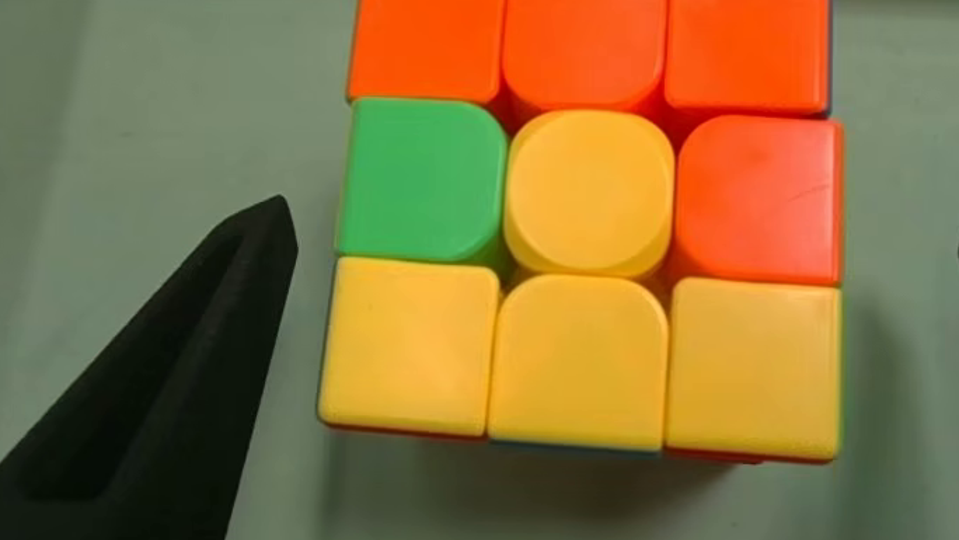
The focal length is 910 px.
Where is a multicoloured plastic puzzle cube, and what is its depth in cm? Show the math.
Pixel: (597, 150)
Edge pixels: (342, 197), (841, 213)
Apparent span = sqrt((841 - 342)**2 + (213 - 197)**2) = 499 px
Actual span ~ 5.4 cm
Depth = focal length * actual span / apparent span = 910 * 5.4 / 499 = 9.8 cm
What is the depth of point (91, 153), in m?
0.17
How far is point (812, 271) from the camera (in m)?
0.10
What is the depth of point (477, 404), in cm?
9.5
